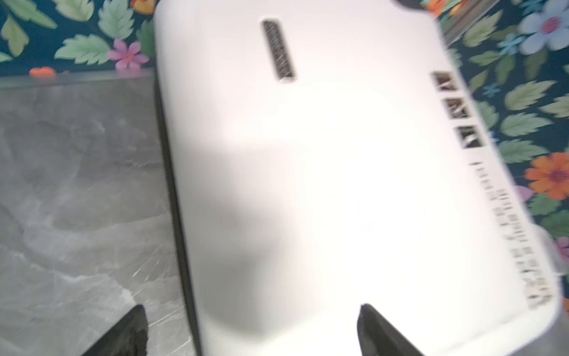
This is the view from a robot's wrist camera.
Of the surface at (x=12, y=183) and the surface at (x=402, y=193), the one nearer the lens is the surface at (x=402, y=193).
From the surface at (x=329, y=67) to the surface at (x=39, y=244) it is 38 cm.
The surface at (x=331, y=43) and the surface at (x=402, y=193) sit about 13 cm from each other.
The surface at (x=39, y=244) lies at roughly 26 cm from the camera.
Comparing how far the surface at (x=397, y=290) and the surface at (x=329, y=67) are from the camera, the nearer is the surface at (x=397, y=290).
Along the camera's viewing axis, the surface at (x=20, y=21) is 27 cm out.
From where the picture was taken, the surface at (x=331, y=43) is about 20 cm away.
